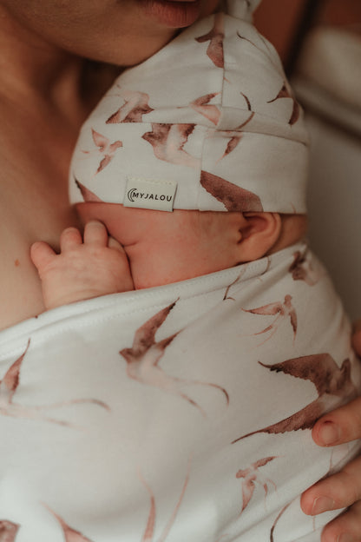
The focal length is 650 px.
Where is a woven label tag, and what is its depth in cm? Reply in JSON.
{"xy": [150, 194], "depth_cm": 34.9}
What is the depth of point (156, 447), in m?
0.321
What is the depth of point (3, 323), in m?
0.326
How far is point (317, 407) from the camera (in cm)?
36.7
